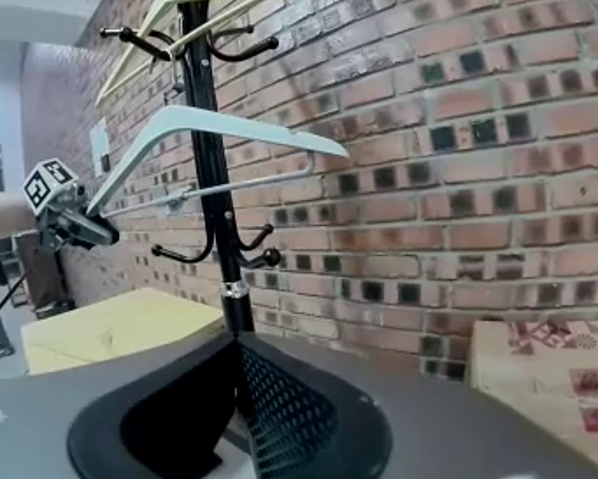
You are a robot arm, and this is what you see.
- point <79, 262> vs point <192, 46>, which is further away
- Point <79, 262>.
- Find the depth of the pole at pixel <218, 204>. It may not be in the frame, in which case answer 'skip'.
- Approximately 38.9cm.
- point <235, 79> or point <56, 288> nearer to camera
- Point <235, 79>.
